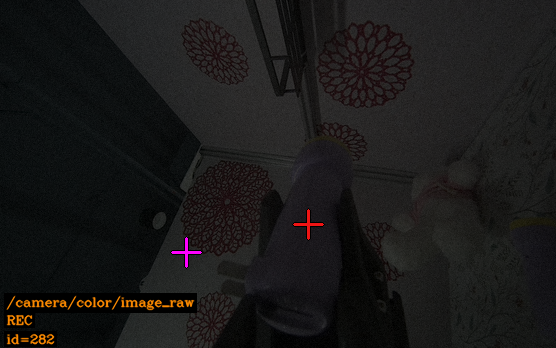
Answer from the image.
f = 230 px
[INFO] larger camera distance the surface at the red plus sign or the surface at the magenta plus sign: surface at the magenta plus sign
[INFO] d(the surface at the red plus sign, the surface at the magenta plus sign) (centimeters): 86.7
